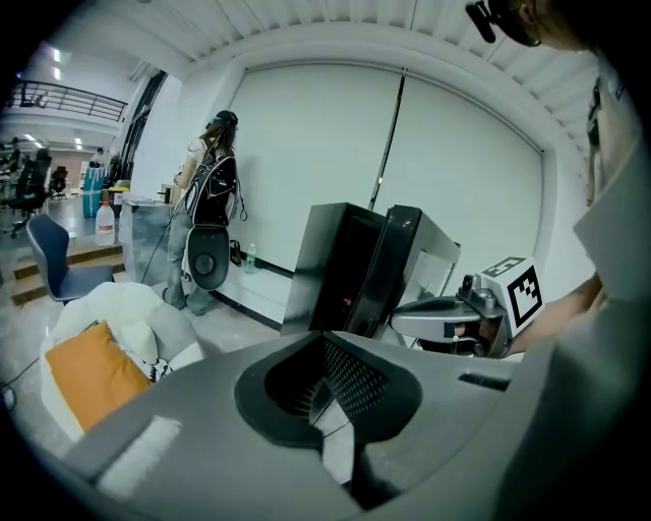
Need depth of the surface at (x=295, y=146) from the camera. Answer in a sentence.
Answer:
Relative to the camera, the surface at (x=295, y=146) sits at a depth of 1106 millimeters.
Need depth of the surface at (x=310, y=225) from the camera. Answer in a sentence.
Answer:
Relative to the camera, the surface at (x=310, y=225) sits at a depth of 535 millimeters.
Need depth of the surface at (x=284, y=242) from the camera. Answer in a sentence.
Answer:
Relative to the camera, the surface at (x=284, y=242) sits at a depth of 1297 millimeters.
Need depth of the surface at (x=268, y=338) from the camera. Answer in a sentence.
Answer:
Relative to the camera, the surface at (x=268, y=338) sits at a depth of 1099 millimeters.
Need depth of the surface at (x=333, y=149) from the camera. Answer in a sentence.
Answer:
Relative to the camera, the surface at (x=333, y=149) sits at a depth of 1054 millimeters.
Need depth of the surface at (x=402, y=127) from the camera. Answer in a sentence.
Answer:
Relative to the camera, the surface at (x=402, y=127) sits at a depth of 909 millimeters.
